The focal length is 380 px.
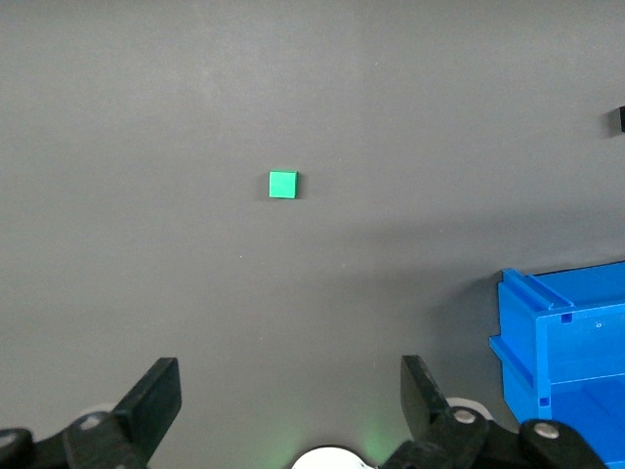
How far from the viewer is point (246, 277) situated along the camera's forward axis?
59.8 cm

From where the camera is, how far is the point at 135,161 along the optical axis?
21.76 inches

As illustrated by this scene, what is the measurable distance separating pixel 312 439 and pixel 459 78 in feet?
2.09

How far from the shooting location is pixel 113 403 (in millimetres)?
666

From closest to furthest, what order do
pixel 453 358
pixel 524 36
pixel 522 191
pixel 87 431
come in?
pixel 87 431, pixel 524 36, pixel 522 191, pixel 453 358

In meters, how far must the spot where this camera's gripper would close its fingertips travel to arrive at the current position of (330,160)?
0.42

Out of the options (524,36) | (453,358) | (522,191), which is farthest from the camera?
(453,358)

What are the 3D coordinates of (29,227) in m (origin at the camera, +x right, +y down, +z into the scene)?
(-0.444, -0.018, 0.582)

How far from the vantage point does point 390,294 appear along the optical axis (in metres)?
0.60

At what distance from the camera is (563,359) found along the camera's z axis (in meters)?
0.63

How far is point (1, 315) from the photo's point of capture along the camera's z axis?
2.045 feet

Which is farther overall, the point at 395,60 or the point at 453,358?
the point at 453,358

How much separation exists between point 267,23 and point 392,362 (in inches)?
21.47

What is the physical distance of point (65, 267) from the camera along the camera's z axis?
0.60m

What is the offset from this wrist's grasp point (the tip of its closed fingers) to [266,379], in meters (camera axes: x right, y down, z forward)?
(-0.075, 0.180, 0.484)

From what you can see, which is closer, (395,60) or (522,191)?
(395,60)

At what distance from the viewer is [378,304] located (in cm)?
60.6

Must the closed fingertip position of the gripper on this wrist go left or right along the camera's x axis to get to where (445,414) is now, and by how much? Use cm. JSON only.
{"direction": "right", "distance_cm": 4.7}

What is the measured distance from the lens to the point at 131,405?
0.381 ft

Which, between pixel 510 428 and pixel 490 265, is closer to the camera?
pixel 490 265

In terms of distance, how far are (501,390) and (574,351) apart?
135 millimetres

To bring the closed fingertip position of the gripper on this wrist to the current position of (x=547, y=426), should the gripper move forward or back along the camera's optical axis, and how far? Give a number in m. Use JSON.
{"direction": "back", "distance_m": 0.068}

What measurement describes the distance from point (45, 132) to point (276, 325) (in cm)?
44.9

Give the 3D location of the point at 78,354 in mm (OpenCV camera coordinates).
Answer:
(-405, 197, 641)

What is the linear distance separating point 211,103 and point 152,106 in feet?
0.28

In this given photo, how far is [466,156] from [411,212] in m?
0.11

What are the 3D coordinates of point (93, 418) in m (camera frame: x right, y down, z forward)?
(-0.063, 0.051, 0.106)
